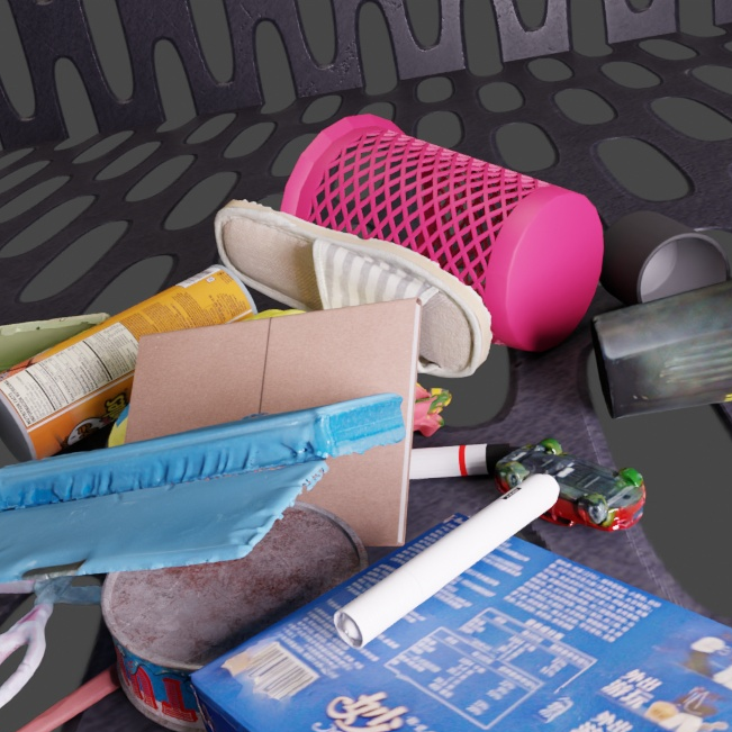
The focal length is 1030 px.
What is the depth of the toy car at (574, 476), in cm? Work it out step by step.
Opposite edges: (495, 463), (641, 516)
True size ≈ 8.9 cm
Size in the image = √((641 - 495)² + (516 - 463)²) = 155 px
Depth = focal length · true size / size in the image = 1030 · 8.9 / 155 = 59.1 cm
